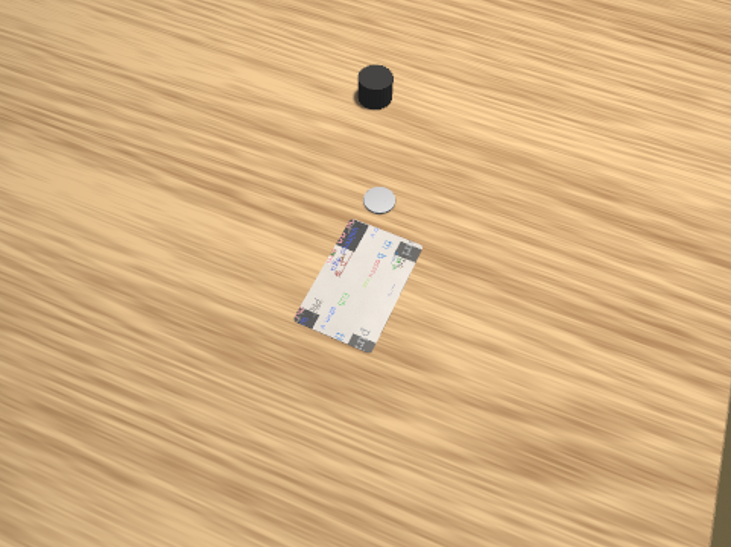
**Question:** Please report how much more distance separates the camera from the cap at 376,87 than from the point at 423,543. [mm]
**Answer:** 138 mm

**Question:** How far are the cap at 376,87 and the coin at 379,201 from each other, in mm?
**Answer:** 92 mm

**Question:** What's the depth to the coin at 379,201, in mm?
**Answer:** 404 mm

**Question:** Distance between the card at 359,284 and the point at 129,540 please
[mm]
**Answer:** 195 mm

**Question:** If I'm looking through this camera, how far away is the card at 359,284, in mm?
**Answer:** 372 mm

**Question:** camera to the point at 313,242 longer than camera to the point at 405,518? Write 1 for yes and 0 for no.
**Answer:** 1

**Question:** The point at 642,534 is how far from the camera, in mm?
**Answer:** 298 mm

